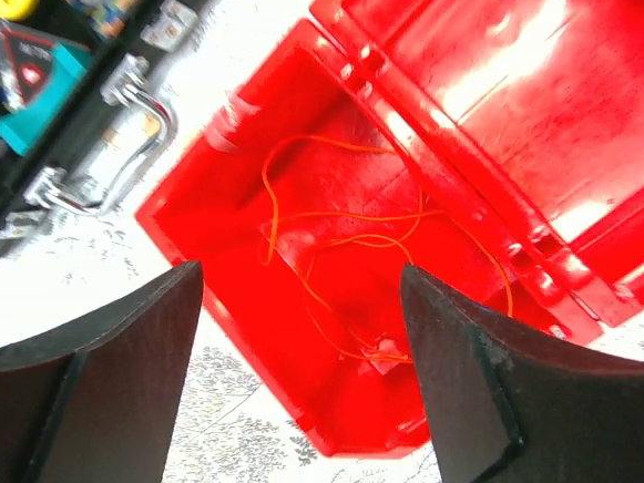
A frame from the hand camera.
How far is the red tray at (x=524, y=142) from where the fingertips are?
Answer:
0.138 m
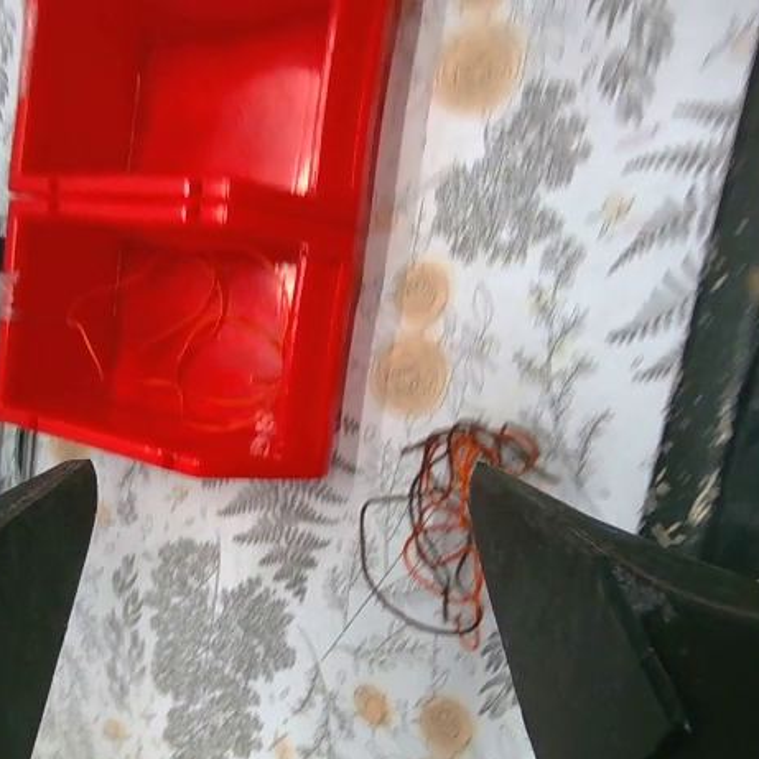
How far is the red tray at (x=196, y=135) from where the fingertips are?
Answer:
0.284 m
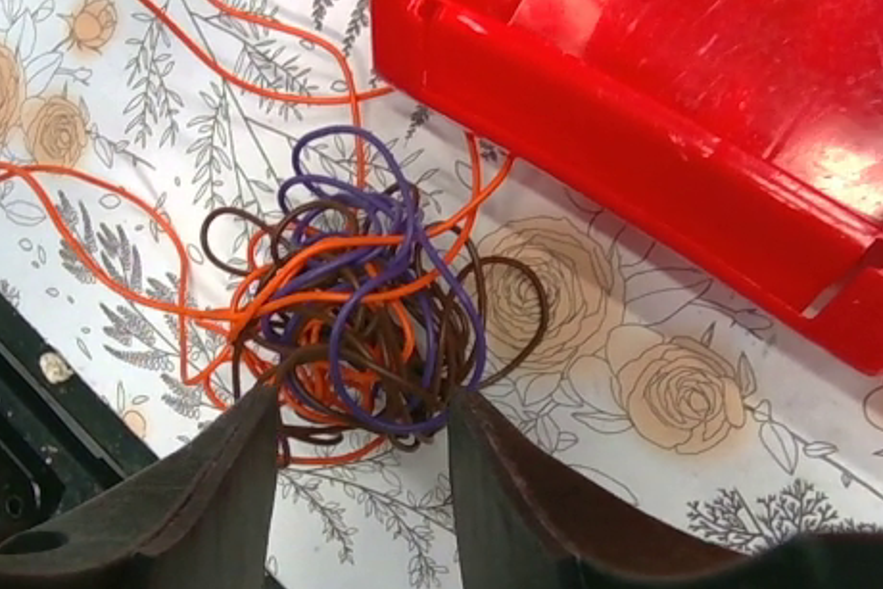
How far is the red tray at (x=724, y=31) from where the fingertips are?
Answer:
0.115 m
